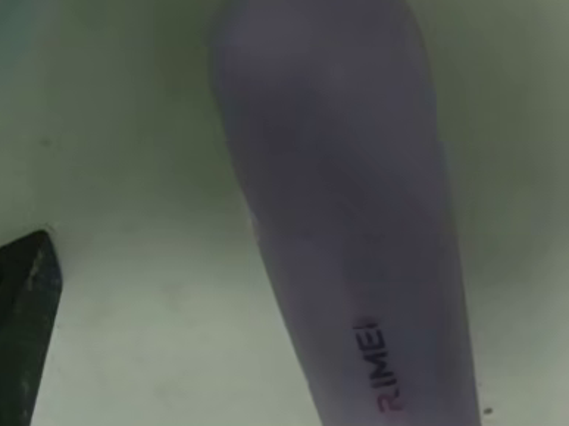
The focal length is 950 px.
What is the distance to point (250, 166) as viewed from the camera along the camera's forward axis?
10.4 cm

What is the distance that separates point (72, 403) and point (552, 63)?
0.265 feet

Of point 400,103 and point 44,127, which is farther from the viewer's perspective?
point 44,127

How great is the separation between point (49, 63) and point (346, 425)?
2.25 inches

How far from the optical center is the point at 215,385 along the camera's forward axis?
13.5 cm

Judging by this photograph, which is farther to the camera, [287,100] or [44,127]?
[44,127]

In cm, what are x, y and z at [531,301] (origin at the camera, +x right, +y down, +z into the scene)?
(3.4, 1.2, 12.9)

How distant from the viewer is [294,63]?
9.6 cm

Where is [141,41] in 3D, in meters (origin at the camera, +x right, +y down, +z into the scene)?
(-0.017, -0.020, 0.118)

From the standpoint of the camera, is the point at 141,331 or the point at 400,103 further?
the point at 141,331

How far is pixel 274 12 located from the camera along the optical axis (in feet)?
0.317

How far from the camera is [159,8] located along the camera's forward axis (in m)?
0.116

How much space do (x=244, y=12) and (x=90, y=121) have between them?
32 mm

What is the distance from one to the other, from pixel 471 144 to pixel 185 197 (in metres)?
0.037

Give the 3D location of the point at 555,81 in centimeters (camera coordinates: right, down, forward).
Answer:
(3.4, -1.6, 11.8)

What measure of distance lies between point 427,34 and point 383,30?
0.85 inches

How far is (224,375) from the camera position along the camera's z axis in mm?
135

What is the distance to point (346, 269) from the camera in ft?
0.342

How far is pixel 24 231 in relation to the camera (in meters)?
0.127

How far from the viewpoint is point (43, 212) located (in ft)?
0.414

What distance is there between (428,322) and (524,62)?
35 mm
